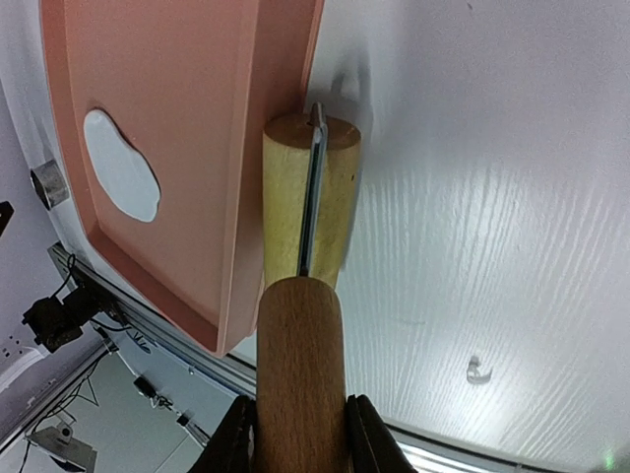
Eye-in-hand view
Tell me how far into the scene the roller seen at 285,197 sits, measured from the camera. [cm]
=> 12.5 centimetres
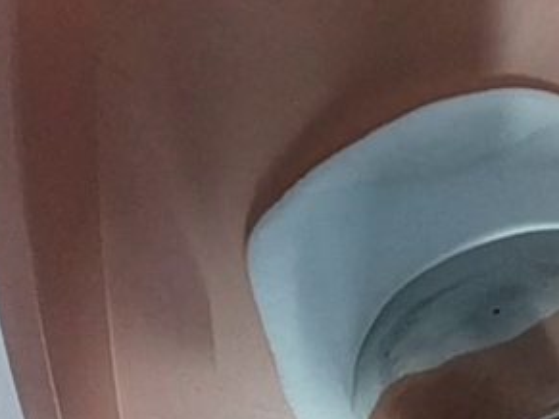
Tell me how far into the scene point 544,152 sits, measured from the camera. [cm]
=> 9.1 centimetres
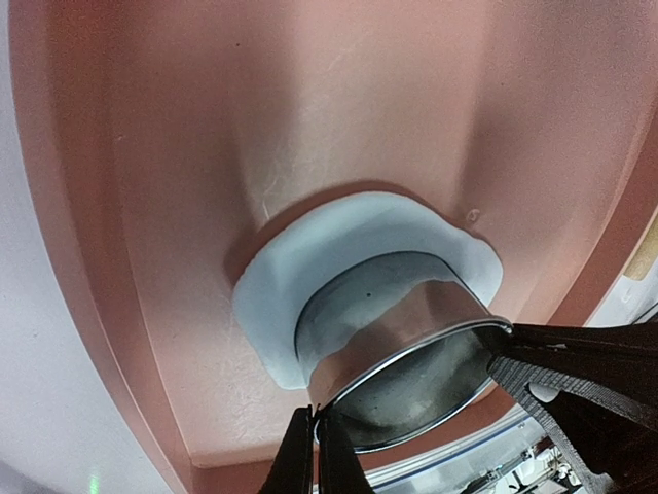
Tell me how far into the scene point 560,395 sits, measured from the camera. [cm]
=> 9.5 centimetres
